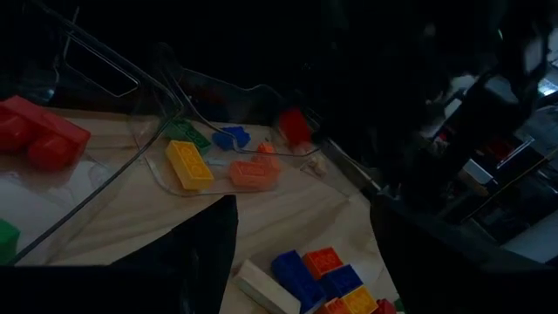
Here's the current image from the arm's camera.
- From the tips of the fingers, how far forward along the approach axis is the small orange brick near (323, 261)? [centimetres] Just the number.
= 21
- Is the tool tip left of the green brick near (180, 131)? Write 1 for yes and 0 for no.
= 0
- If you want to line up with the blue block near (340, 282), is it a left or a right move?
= right
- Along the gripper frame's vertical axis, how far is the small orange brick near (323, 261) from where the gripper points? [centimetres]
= down 20
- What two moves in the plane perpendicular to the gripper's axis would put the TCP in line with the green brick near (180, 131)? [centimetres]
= left 16 / down 4
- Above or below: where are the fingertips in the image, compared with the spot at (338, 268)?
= above
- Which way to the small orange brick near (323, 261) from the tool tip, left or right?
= right
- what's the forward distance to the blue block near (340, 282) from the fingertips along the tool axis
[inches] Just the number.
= 7
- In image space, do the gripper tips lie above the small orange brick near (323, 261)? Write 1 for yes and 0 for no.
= 1
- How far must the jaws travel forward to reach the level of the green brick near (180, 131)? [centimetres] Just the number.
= 30
